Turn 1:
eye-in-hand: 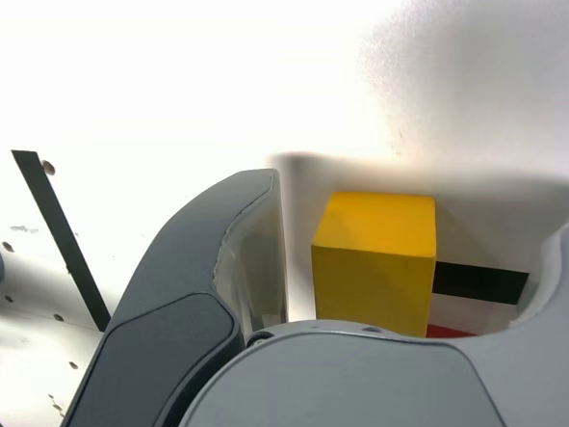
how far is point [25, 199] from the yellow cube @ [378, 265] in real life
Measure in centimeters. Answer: about 22.1 centimeters
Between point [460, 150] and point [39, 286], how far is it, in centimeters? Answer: about 29.9 centimeters
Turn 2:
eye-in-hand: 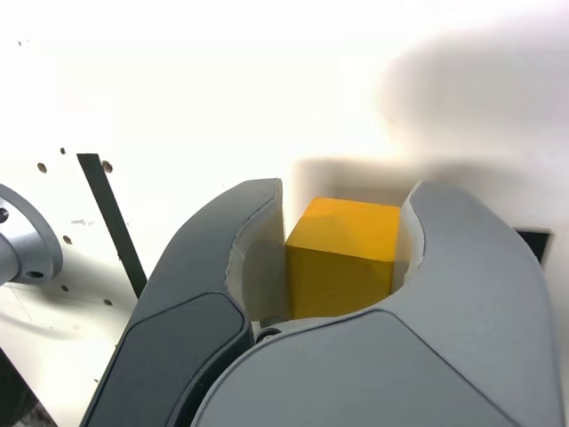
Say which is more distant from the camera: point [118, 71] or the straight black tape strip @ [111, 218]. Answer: the straight black tape strip @ [111, 218]
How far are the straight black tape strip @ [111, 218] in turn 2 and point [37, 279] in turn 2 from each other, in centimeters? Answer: about 11.8 centimeters
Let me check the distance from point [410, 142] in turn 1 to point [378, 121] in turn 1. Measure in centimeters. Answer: about 1.5 centimeters
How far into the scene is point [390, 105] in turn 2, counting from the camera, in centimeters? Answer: about 16.4 centimeters
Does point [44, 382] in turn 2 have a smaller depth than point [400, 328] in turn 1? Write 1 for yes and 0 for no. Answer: 0
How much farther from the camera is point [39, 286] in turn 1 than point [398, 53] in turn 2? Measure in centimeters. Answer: 12.8 centimeters
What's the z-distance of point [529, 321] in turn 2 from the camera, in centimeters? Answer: about 5.9 centimeters
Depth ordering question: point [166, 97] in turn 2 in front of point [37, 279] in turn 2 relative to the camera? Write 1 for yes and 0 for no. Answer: 1
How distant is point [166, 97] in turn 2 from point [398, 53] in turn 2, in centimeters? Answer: about 12.7 centimeters
